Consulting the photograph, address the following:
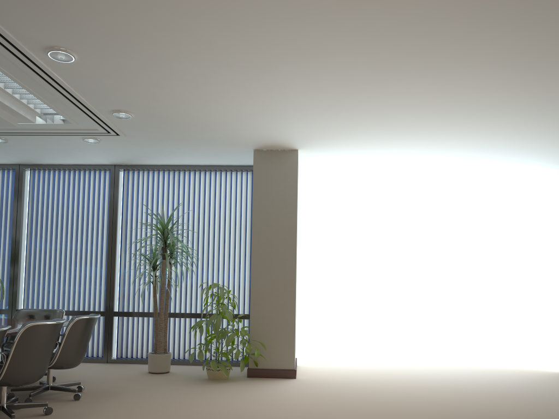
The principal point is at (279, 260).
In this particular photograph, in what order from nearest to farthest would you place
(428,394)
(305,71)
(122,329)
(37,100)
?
1. (305,71)
2. (37,100)
3. (428,394)
4. (122,329)

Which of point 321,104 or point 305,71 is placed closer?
point 305,71

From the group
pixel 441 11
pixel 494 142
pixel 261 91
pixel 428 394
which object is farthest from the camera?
pixel 494 142

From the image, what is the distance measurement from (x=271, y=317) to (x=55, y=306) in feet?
11.6

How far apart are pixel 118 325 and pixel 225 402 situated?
3252mm

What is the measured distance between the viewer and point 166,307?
22.0 feet

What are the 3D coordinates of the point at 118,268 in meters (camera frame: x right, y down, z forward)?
(-2.50, 0.12, 7.49)

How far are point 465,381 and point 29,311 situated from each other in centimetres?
569

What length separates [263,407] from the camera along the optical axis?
4.70 metres

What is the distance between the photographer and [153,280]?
633cm

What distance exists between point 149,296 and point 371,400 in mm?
3920

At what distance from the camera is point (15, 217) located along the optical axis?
7.47 meters

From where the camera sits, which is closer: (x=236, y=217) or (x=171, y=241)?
(x=171, y=241)

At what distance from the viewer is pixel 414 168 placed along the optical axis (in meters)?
7.36

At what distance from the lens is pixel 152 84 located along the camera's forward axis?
4487 mm

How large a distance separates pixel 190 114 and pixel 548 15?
3.42 metres

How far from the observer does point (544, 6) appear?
10.4 feet

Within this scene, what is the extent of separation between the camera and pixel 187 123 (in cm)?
551

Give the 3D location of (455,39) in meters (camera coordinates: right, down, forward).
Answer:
(1.31, -1.65, 3.59)

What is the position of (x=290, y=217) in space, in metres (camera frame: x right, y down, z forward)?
(0.15, -0.57, 6.42)

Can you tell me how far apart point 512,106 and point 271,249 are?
323 centimetres

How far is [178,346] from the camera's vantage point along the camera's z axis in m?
7.32

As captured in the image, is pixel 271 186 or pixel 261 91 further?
pixel 271 186
